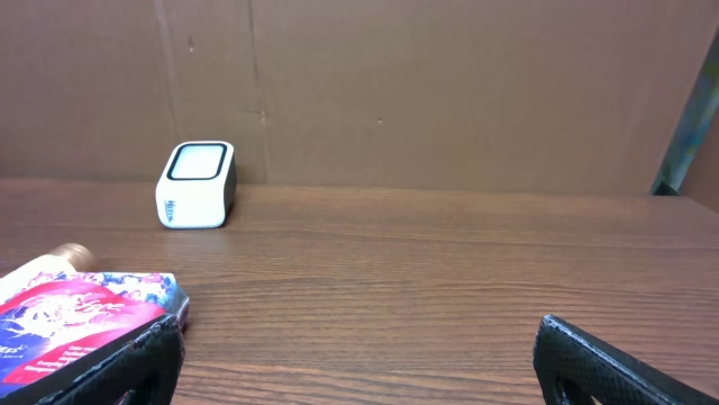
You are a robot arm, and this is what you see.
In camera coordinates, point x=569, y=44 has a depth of 53 centimeters.
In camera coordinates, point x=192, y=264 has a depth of 43 centimeters.
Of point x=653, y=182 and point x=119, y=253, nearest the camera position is point x=119, y=253.
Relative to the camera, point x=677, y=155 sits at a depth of 60 centimeters.
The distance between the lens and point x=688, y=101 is 56 centimeters.
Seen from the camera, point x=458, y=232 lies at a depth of 51 centimeters.
